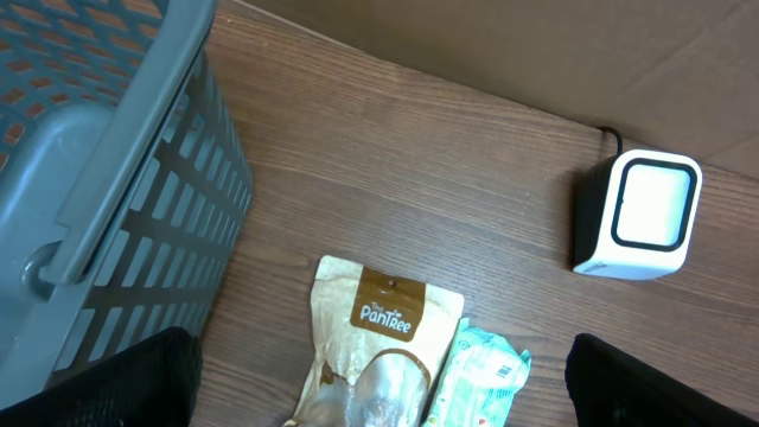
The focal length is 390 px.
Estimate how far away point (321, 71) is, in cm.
45.6
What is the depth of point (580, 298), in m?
0.415
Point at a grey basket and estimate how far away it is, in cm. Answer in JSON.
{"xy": [127, 184], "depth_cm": 15.0}
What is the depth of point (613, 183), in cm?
36.0
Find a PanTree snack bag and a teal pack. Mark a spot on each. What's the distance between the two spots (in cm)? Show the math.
PanTree snack bag: pixel (386, 316), depth ≈ 36.8 cm
Teal pack: pixel (486, 371), depth ≈ 37.3 cm
Offset across the image ≈ 11.3 cm
Depth offset = 37.3 - 36.8 = 0.5 cm
Distance = √(offset across the image² + depth offset²) = √(11.3² + 0.5²) = 11.3 cm
